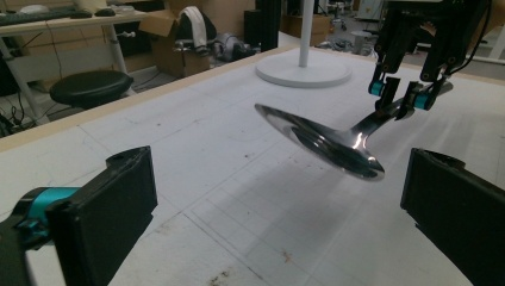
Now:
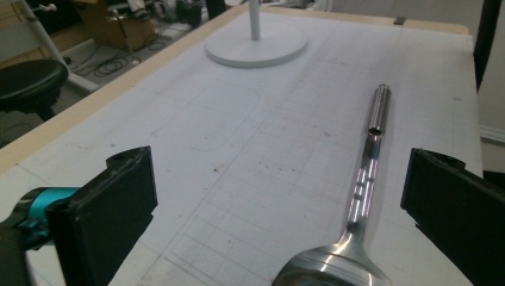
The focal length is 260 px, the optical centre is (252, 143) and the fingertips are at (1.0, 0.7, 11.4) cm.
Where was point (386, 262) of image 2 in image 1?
[409, 261]
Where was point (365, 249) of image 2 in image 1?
[384, 245]
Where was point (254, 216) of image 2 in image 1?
[276, 197]
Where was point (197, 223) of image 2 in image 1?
[220, 193]
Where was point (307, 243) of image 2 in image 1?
[326, 229]
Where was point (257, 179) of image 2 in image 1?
[285, 169]
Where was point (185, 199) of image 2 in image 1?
[213, 173]
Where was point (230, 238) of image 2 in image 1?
[249, 211]
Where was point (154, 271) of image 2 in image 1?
[172, 222]
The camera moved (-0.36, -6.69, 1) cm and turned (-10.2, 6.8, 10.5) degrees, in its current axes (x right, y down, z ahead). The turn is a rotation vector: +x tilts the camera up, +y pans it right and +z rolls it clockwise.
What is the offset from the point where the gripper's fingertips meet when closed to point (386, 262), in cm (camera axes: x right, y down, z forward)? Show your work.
In image 1: (409, 261)
Lens distortion: small
Corrected for the turn = (409, 261) rotated by (10.2, -6.8, -10.5) degrees = (376, 180)
Disparity in y = 180 − 262 = -82 px
Pixels from centre = 180 − 143 = 37 px
Depth = (focal length × move down − pixels from centre × move ahead) ÷ disparity = (260 × (-6.69) − 37 × 1) ÷ (-82) = (-1739.4 − 37) ÷ (-82) = -1776.4 ÷ (-82) = 21.7 cm
Right of the camera ≈ 11.3 cm
Down from the camera ≈ 10.1 cm
Offset = (right, down, depth) − fingertips = (11.3, 10.1, 21.7) − (1.0, 0.7, 11.4) = (10.3, 9.4, 10.3) cm
If I closed now, would that point be between the fingertips? no
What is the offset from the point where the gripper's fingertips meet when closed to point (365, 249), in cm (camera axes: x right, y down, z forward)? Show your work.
In image 1: (384, 245)
Lens distortion: small
Corrected for the turn = (384, 245) rotated by (10.2, -6.8, -10.5) degrees = (353, 171)
Disparity in y = 171 − 249 = -78 px
Pixels from centre = 171 − 143 = 28 px
Depth = (focal length × move down − pixels from centre × move ahead) ÷ disparity = (260 × (-6.69) − 28 × 1) ÷ (-78) = (-1739.4 − 28) ÷ (-78) = -1767.4 ÷ (-78) = 22.7 cm
Right of the camera = (x − centre x) × depth ÷ focal length = (365 − 252) × 22.7 ÷ 260 = 9.9 cm
Down from the camera = (y − centre y) × depth ÷ focal length = (249 − 143) × 22.7 ÷ 260 = 9.3 cm
Offset = (right, down, depth) − fingertips = (9.9, 9.3, 22.7) − (1.0, 0.7, 11.4) = (8.9, 8.6, 11.3) cm
If I closed now, would that point be between the fingertips? no
